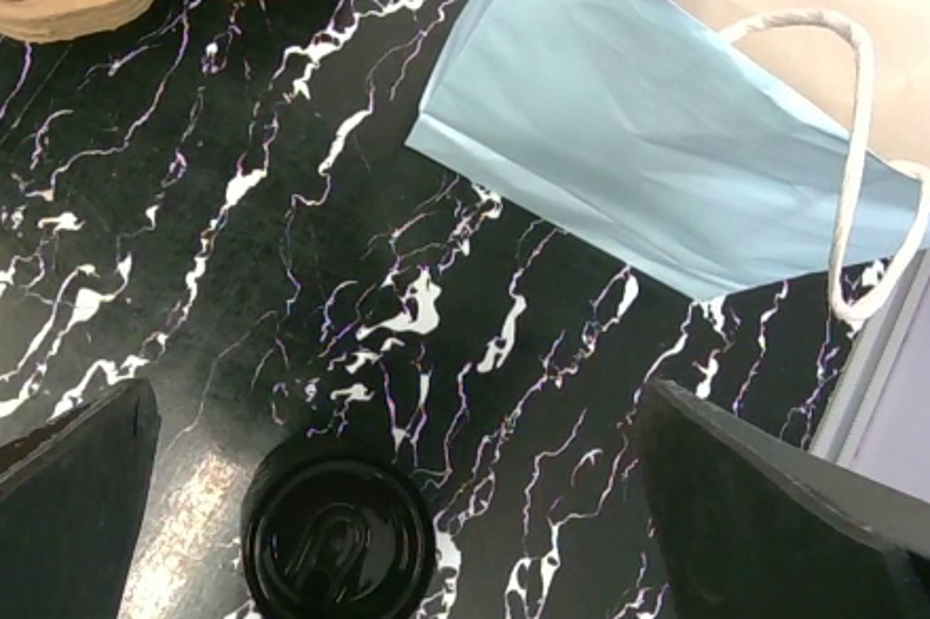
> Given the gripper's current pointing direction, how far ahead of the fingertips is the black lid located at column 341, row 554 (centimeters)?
7.8 centimeters
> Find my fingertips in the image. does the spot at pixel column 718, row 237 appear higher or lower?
higher
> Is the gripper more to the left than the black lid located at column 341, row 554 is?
no
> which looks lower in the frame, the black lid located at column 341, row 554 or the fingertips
the black lid located at column 341, row 554
